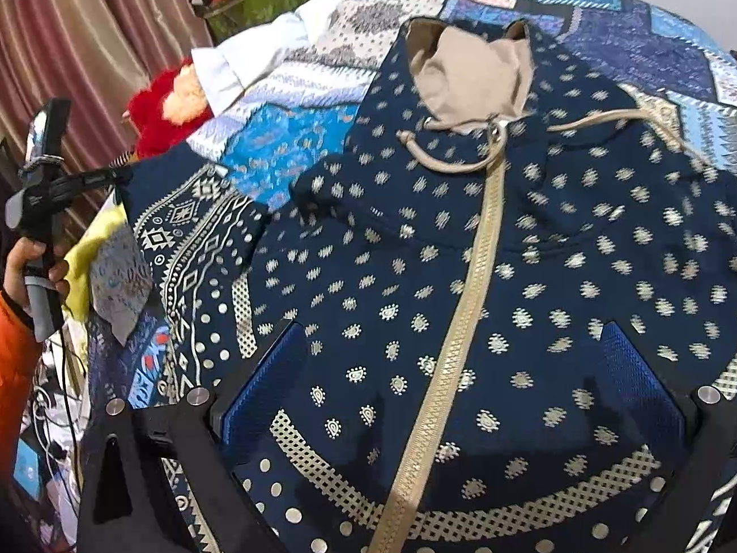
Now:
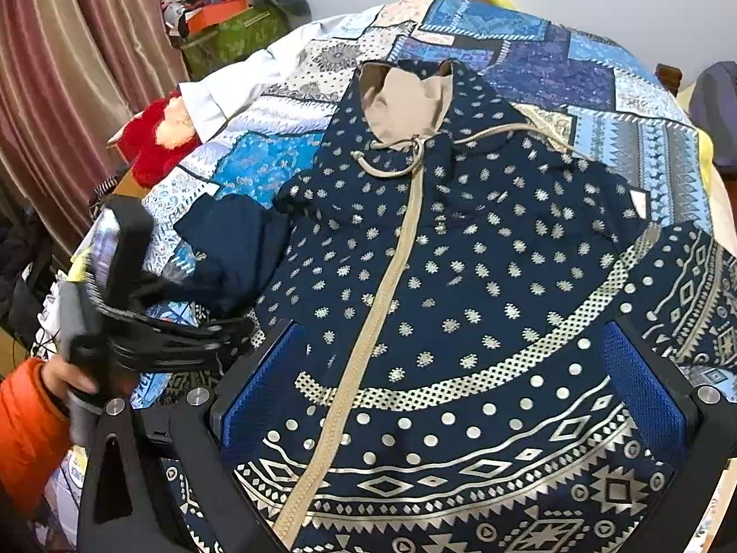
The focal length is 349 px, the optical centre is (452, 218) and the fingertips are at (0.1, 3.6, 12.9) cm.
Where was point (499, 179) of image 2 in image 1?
[610, 187]
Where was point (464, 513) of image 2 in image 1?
out of view
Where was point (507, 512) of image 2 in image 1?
out of view
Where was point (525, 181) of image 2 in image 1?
[648, 194]
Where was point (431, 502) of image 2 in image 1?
out of view
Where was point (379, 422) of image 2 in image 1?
out of view
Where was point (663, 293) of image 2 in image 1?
out of view
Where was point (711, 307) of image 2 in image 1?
out of view
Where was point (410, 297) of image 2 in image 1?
[492, 366]
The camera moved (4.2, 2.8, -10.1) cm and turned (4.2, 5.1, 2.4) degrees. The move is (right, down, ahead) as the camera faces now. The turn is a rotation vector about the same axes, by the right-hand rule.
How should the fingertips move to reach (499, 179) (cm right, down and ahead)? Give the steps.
In image 1: (610, 187)
Lens distortion: too large to triangulate
Depth: about 32.7 cm
Right of the camera = (x - centre x) * depth / focal length = (499 - 452) * 32.7 / 349 = 4.4 cm
Down from the camera = (y - centre y) * depth / focal length = (179 - 218) * 32.7 / 349 = -3.7 cm
From the fingertips = (right, down, depth) - fingertips = (4.4, -3.7, 32.7) - (0.1, 3.6, 12.9) = (4.3, -7.3, 19.8) cm
Between the fingers? no
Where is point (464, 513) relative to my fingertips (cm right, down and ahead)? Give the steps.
In image 1: out of view, so can't triangulate
Depth: about 13.6 cm
Right of the camera: about 0.6 cm
Down from the camera: about 15.7 cm
From the fingertips = (right, down, depth) - fingertips = (0.6, 15.7, 13.6) - (0.1, 3.6, 12.9) = (0.5, 12.1, 0.7) cm
Between the fingers? no
